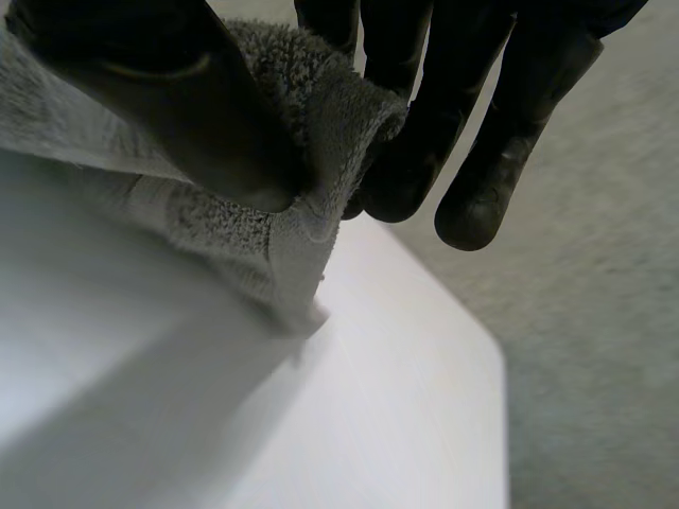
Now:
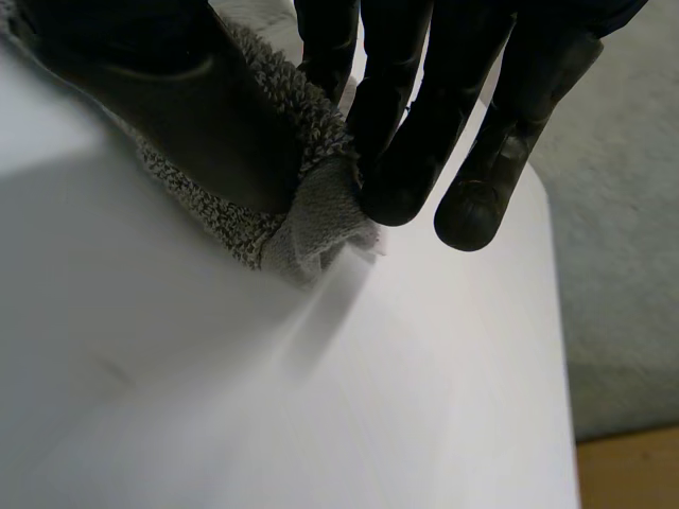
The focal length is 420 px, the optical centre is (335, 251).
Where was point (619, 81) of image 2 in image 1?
[563, 255]
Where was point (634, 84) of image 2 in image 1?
[578, 258]
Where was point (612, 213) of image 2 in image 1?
[584, 367]
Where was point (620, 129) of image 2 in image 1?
[574, 295]
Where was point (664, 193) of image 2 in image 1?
[628, 350]
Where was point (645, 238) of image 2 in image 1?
[621, 390]
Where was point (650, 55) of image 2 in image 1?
[585, 236]
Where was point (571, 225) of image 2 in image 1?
[548, 378]
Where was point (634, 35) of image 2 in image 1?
[568, 221]
